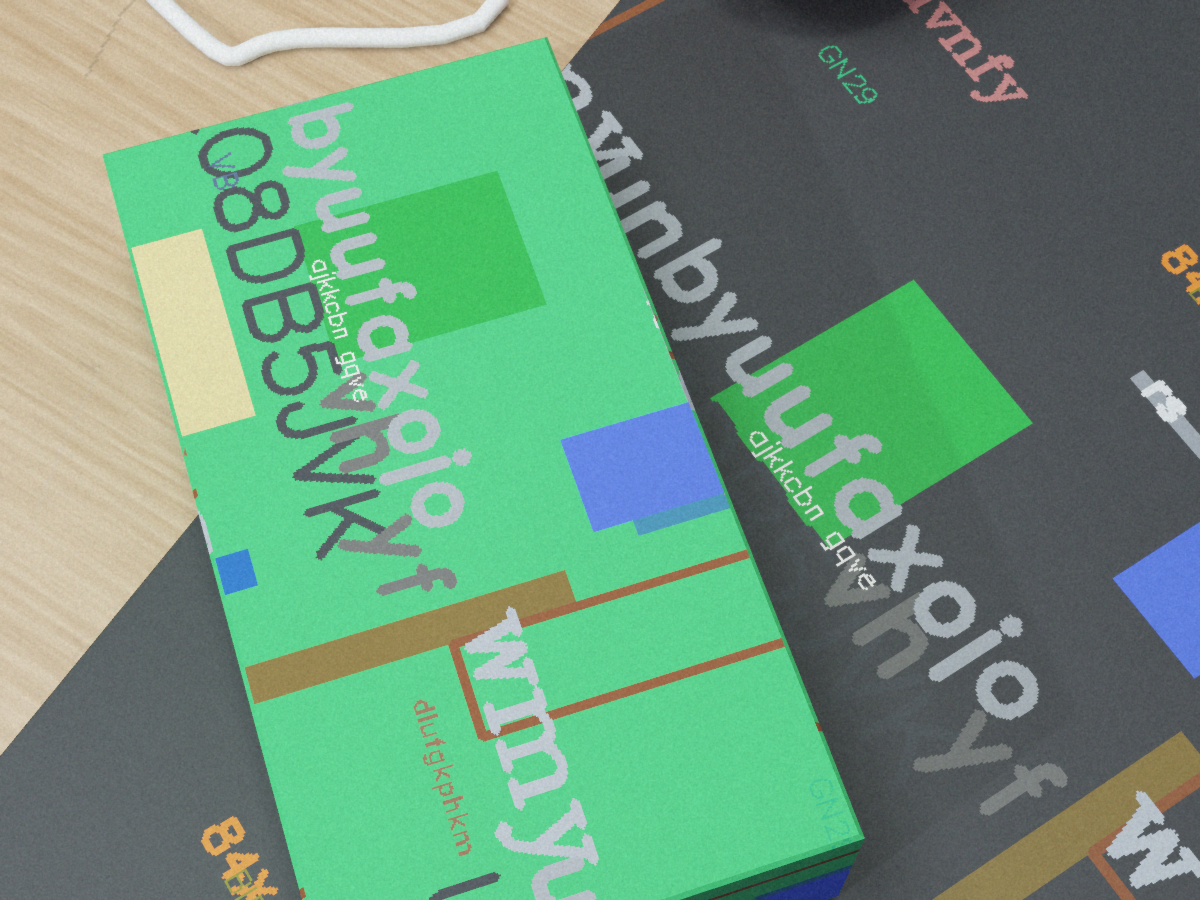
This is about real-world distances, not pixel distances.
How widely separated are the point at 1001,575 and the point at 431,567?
11.6cm

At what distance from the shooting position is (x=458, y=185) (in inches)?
15.10

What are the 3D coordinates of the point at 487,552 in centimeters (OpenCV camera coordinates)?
(-2.0, 1.8, 35.0)

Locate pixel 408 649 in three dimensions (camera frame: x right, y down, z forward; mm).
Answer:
(-32, 34, 343)

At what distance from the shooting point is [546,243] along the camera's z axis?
37.8 centimetres

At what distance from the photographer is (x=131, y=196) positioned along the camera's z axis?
382 millimetres

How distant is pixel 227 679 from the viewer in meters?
0.38

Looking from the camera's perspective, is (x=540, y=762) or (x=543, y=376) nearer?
(x=540, y=762)

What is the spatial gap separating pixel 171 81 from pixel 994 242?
18.2 centimetres

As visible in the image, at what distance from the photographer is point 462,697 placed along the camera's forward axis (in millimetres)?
339

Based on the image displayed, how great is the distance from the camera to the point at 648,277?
1.386ft

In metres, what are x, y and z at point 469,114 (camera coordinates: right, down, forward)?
(-0.025, -0.065, 0.391)

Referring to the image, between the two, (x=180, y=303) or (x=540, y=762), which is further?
(x=180, y=303)

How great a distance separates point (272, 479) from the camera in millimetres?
356

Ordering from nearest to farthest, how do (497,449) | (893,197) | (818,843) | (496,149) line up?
(818,843) < (497,449) < (496,149) < (893,197)

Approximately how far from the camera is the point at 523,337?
1.211ft

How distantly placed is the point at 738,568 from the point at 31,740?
138 mm

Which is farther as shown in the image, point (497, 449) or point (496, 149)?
point (496, 149)

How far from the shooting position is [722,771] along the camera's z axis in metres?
0.33

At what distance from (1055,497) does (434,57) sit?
0.17 metres

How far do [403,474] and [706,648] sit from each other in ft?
0.20

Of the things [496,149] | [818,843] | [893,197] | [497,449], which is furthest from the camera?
[893,197]

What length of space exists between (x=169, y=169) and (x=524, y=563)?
0.350 feet
